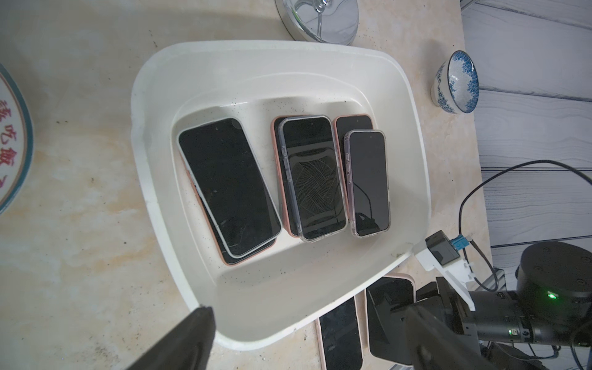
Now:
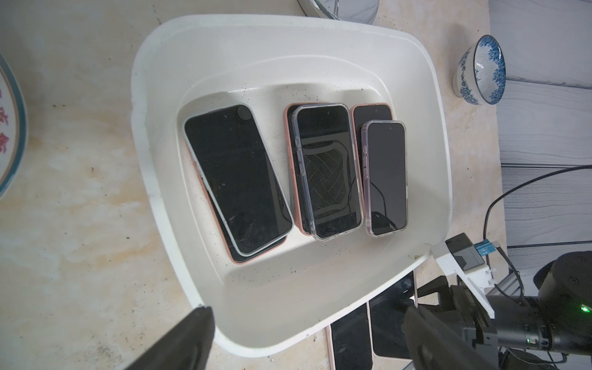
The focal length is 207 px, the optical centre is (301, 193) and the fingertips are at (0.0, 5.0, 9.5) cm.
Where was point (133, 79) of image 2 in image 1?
[133, 99]
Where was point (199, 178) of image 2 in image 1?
[193, 185]
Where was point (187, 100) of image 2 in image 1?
[181, 115]
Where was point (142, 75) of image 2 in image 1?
[141, 95]
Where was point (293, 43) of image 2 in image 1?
[278, 63]
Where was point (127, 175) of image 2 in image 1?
[125, 184]
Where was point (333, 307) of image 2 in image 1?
[320, 303]
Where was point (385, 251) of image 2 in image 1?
[370, 251]
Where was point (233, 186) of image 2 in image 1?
[225, 192]
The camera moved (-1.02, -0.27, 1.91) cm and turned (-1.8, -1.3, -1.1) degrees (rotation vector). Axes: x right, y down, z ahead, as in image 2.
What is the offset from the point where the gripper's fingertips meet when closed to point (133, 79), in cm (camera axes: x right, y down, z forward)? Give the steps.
In image 1: (133, 99)
Lens distortion: small, but non-square pixels can throw off triangulation
Depth ≈ 14.2 cm
Right of the camera ≈ -11.5 cm
Down from the camera ≈ -7.3 cm
Offset = (right, down, depth) − fingertips = (-11.5, -7.3, 14.2) − (0.0, 5.0, 9.5) = (-11.5, -12.3, 4.7) cm
Between the fingers? no
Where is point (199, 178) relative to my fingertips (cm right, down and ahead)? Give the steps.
In image 1: (193, 185)
Lens distortion: small
Corrected for the turn = (193, 185) rotated by (1.8, 1.3, 1.1) degrees = (199, 177)
Parallax in y = 177 − 178 = -1 px, too small to triangulate
Depth ≈ 21.8 cm
Right of the camera = (x − centre x) × depth / focal length = (199 − 301) × 21.8 / 207 = -10.7 cm
Down from the camera = (y − centre y) × depth / focal length = (178 − 193) × 21.8 / 207 = -1.6 cm
Offset = (right, down, depth) − fingertips = (-10.7, -1.6, 21.8) − (0.0, 5.0, 9.5) = (-10.7, -6.6, 12.3) cm
Between the fingers? no
